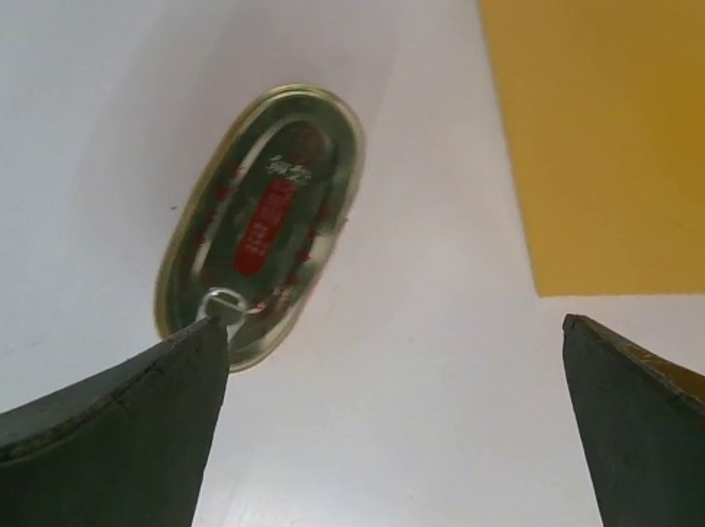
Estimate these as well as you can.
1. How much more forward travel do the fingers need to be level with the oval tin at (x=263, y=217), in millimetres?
111
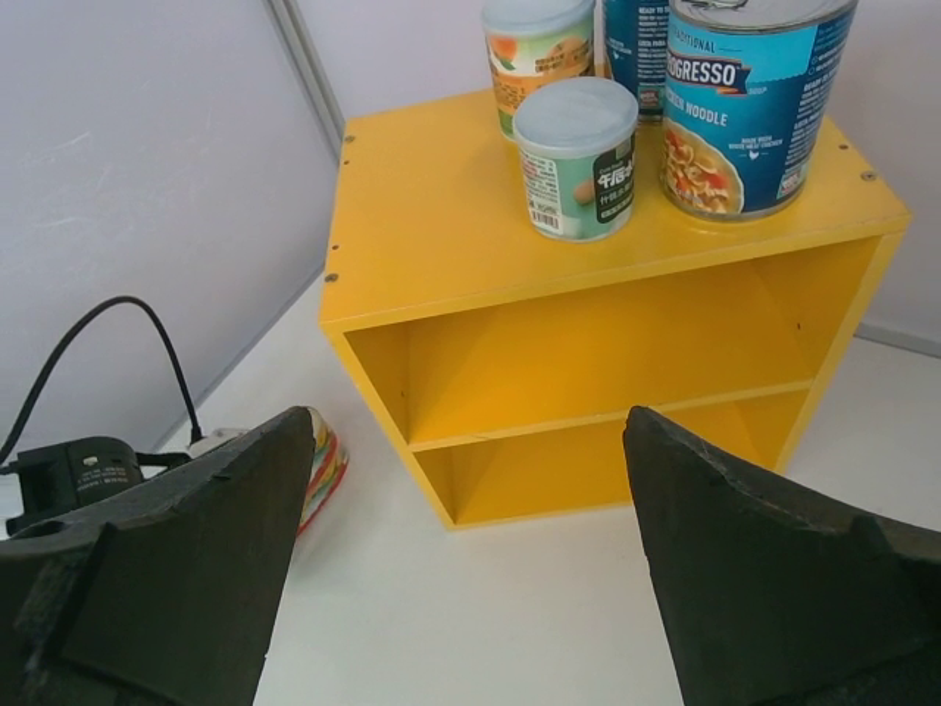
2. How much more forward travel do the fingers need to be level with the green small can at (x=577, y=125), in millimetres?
202
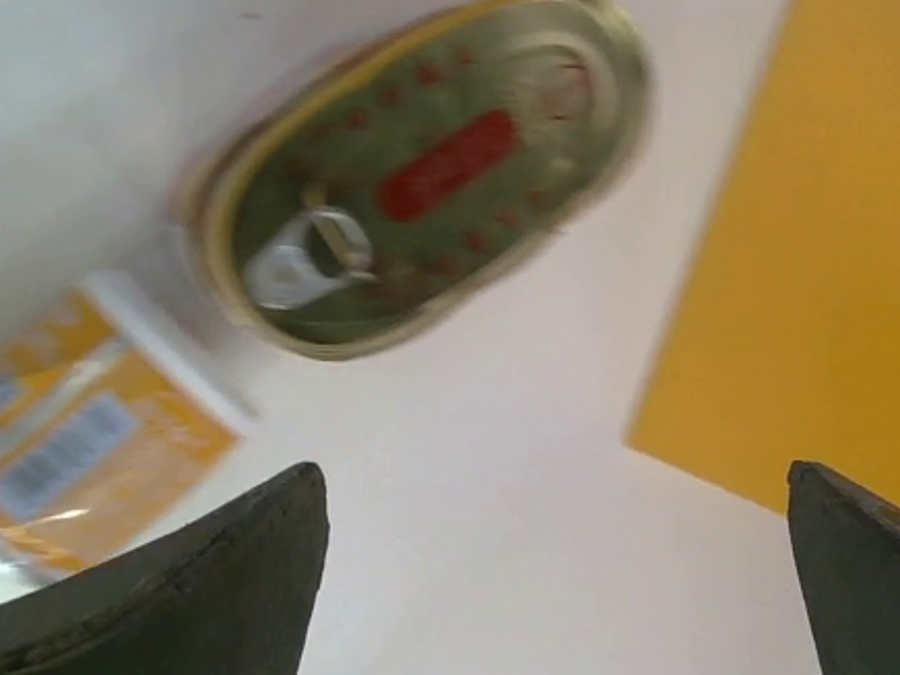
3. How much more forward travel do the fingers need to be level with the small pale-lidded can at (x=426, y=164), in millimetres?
115
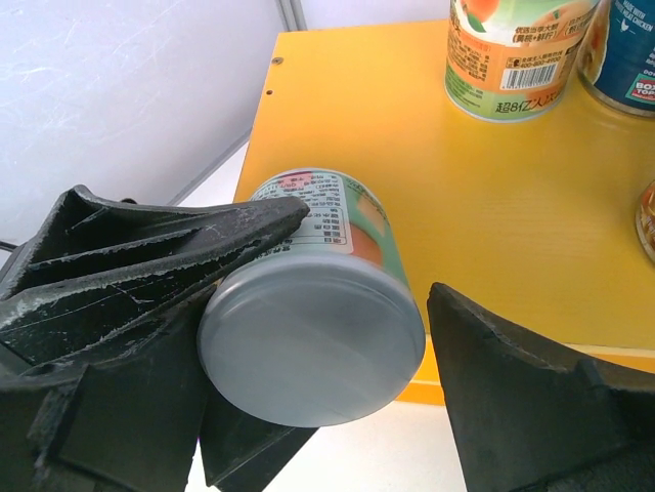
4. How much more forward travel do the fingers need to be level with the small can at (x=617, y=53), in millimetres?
133
